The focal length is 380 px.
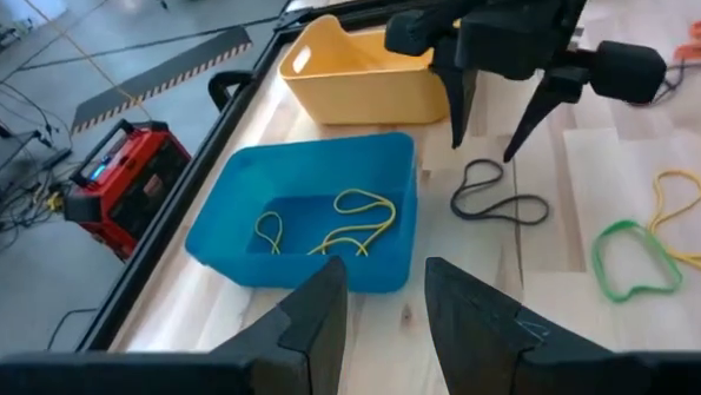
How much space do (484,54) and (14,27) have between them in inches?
256.96

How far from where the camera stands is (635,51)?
240 mm

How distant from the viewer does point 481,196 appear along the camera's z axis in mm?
343

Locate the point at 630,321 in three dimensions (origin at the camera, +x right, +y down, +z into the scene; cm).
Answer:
(18.3, 8.1, 24.4)

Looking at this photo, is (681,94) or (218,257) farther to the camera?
(681,94)

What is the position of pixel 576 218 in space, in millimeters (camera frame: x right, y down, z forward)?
(180, 17, 301)

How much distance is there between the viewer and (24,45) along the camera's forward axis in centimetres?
454.2

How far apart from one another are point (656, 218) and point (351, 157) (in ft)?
0.81

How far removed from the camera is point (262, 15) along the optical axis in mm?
3140

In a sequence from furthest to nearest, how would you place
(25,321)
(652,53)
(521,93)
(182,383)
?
(25,321) → (521,93) → (652,53) → (182,383)

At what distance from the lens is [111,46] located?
376.1 centimetres

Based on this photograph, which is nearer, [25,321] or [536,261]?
[536,261]

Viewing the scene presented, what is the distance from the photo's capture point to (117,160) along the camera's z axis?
4.976ft

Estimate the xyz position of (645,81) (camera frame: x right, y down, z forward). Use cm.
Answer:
(18.1, -7.1, 23.3)

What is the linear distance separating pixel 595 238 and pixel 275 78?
1.593 ft

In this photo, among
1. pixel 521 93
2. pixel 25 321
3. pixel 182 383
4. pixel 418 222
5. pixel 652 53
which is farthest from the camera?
pixel 25 321

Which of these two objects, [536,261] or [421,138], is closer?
[536,261]

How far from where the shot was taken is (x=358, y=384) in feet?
0.88

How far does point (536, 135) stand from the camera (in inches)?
14.59

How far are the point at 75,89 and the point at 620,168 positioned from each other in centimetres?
405.8

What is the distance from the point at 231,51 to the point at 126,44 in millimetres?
1570

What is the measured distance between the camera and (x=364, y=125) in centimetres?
45.9

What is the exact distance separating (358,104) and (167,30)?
3.88 meters
